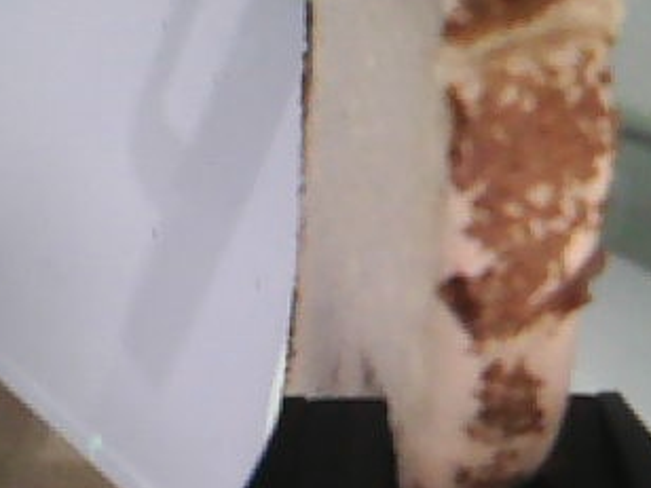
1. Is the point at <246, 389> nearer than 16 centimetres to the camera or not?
no
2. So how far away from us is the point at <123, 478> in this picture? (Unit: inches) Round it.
Estimated at 16 inches.
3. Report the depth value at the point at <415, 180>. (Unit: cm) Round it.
The depth is 9 centimetres.
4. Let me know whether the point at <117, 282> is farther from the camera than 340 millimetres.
yes
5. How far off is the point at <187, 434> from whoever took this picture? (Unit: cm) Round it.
Close to 40 centimetres.
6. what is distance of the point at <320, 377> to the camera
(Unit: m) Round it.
0.14 metres, roughly.
